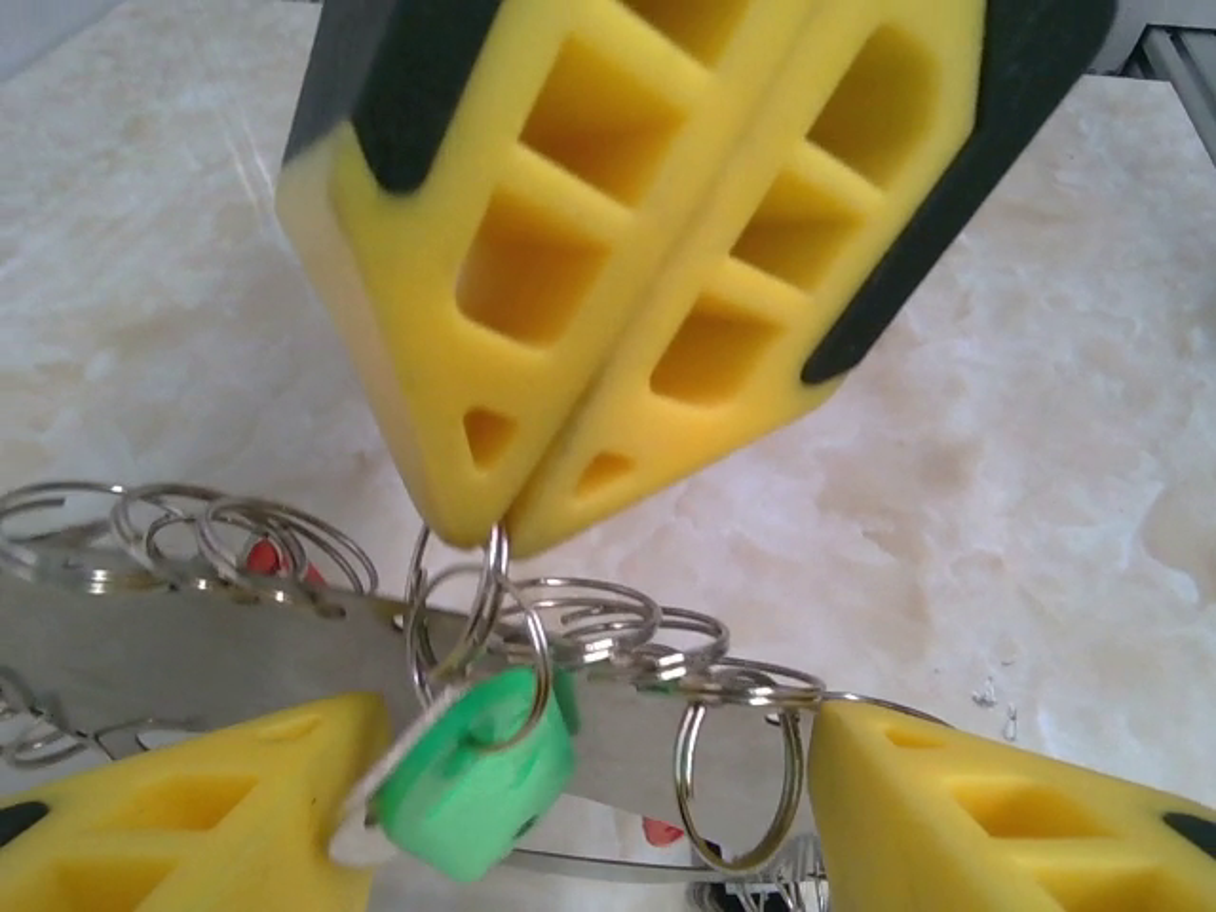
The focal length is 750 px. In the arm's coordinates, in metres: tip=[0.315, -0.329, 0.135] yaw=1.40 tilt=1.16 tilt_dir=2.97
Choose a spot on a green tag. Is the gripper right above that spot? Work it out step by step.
Green tag: pixel (475, 770)
Where the gripper would land: (603, 910)
Gap right in the image ≈ -0.014 m
Gap up in the image ≈ -0.008 m (as if seen from straight overhead; perspective puts the point's pixel above the landing spot)
Image right, in the arm's axes = (cos(yaw), sin(yaw)) = (cos(1.40), sin(1.40)) = (0.170, 0.985)
Image up, in the arm's axes = (-sin(yaw), cos(yaw)) = (-0.985, 0.170)
Move = gap right × image right + gap up × image up = -0.014 × (0.170, 0.985) + (-0.008) × (-0.985, 0.170) = (0.005, -0.015) m
Goal = tip + move = (0.315, -0.329) + (0.005, -0.015) = (0.320, -0.344) m
Length of the move = √(0.005² + (-0.015)²) = 0.016 m
Lined up (within 0.02 m)? 0.016 < 0.02, so yes
